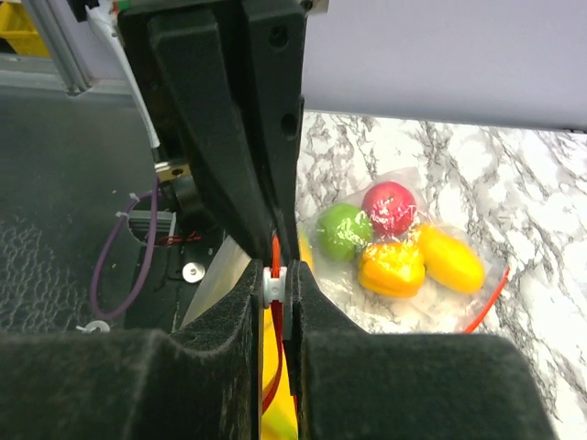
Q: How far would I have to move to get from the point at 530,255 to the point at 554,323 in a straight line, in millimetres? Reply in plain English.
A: I'd say 107mm.
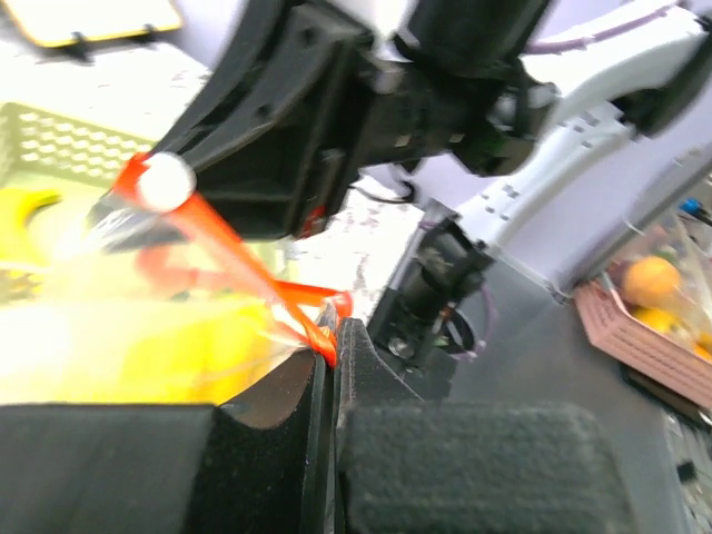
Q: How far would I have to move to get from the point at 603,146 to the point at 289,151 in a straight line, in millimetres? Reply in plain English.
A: I'd say 378mm.
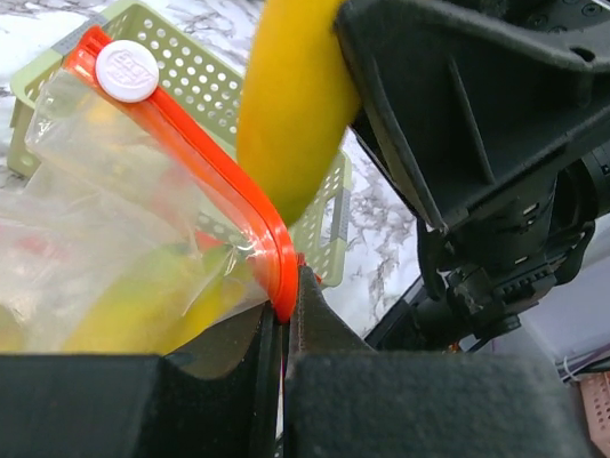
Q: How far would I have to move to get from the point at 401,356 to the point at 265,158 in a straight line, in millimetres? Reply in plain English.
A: I'd say 104mm.
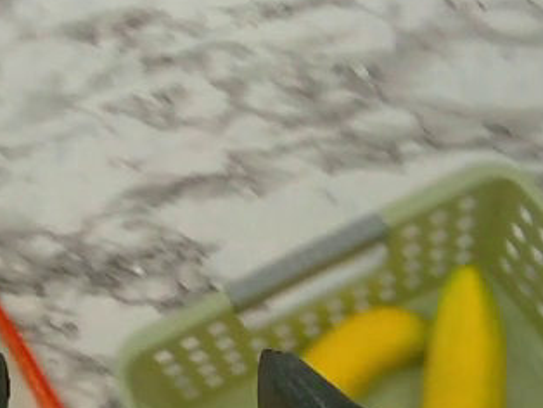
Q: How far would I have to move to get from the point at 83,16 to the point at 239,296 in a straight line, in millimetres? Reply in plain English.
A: I'd say 363mm.
